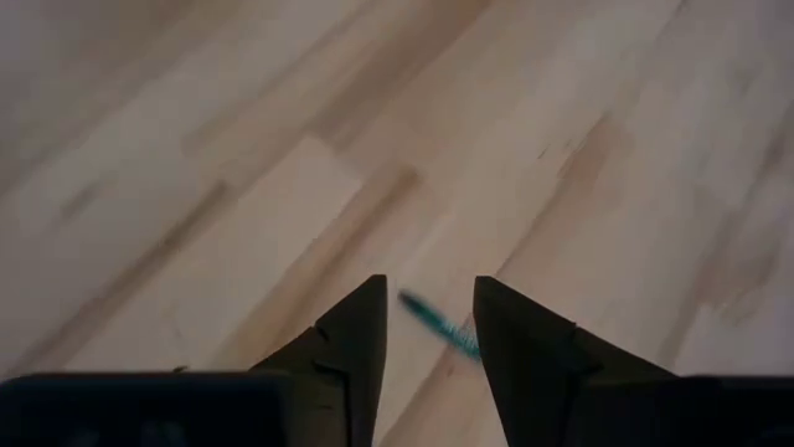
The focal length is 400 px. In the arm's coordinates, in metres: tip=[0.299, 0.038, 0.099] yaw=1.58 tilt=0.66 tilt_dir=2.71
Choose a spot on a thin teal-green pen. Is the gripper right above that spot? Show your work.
Thin teal-green pen: pixel (437, 325)
Spot straight below the gripper: (354, 310)
Offset right in the picture: about 0.047 m
Offset up in the picture: about -0.008 m
Picture right, in the arm's axes = (cos(yaw), sin(yaw)) = (cos(1.58), sin(1.58)) = (-0.009, 1.000)
Picture up, in the arm's axes = (-sin(yaw), cos(yaw)) = (-1.000, -0.009)
Move = offset right * picture right + offset up * picture up = 0.047 * (-0.009, 1.000) + (-0.008) * (-1.000, -0.009) = (0.008, 0.047) m
New position = tip + move = (0.299, 0.038) + (0.008, 0.047) = (0.307, 0.085) m
Distance to move = sqrt(0.008^2 + 0.047^2) = 0.048 m
Lined up (within 0.02 m)? 0.048 >= 0.02, so no
